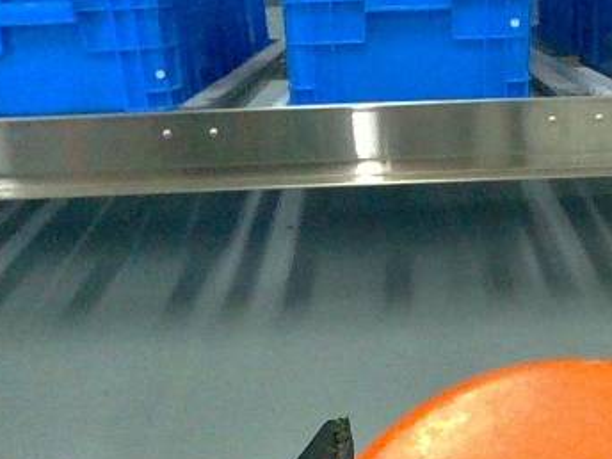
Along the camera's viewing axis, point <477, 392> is 8 centimetres out.
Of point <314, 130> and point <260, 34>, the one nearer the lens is point <314, 130>.
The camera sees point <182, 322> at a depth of 116 centimetres.
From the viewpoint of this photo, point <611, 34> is 107 centimetres away.
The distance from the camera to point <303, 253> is 133 centimetres.
